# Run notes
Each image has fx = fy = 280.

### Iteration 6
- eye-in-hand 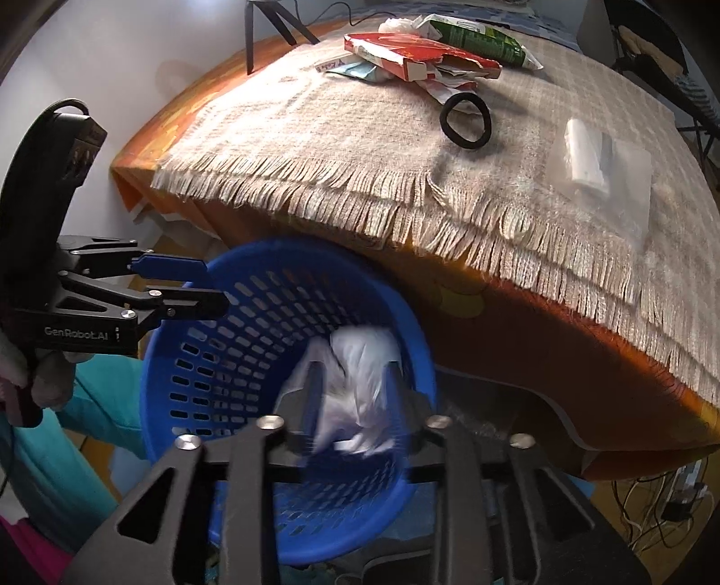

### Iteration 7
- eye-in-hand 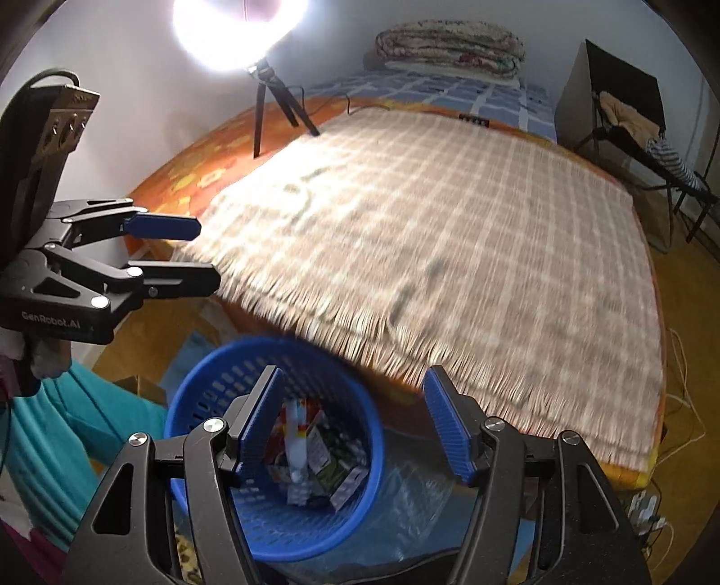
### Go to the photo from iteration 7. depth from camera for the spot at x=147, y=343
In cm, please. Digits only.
63.7

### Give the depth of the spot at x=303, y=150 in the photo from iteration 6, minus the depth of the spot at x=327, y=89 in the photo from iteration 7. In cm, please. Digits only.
-68.2

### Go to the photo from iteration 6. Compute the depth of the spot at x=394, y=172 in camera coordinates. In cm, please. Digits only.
14.5

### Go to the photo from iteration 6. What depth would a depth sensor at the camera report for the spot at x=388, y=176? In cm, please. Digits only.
14.3

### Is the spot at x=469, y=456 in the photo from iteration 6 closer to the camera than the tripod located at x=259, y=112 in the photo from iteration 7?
Yes.

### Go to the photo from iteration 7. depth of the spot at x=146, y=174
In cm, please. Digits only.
59.6

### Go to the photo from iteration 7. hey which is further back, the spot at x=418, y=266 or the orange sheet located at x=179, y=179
orange sheet located at x=179, y=179

